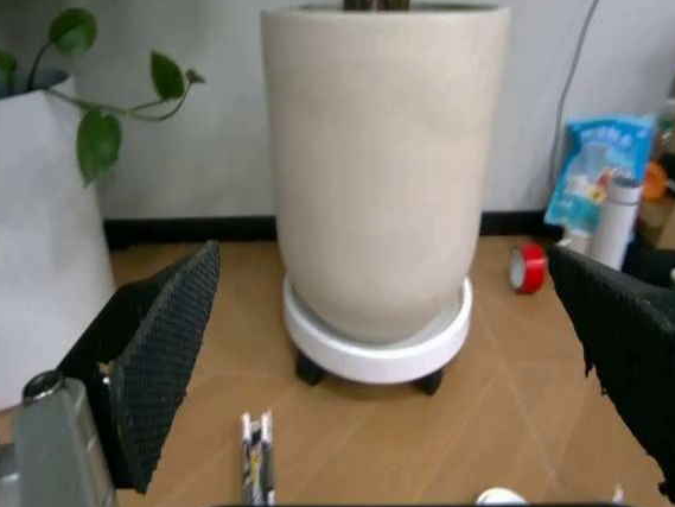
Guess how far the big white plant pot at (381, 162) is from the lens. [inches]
Depth: 21.3 in.
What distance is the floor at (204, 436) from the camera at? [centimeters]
Depth: 69.1 cm.
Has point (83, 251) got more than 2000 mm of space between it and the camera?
Nope
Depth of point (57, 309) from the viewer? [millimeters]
It's about 739 mm away.
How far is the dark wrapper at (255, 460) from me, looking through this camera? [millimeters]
620 mm or so.
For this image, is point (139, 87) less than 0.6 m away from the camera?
Nope
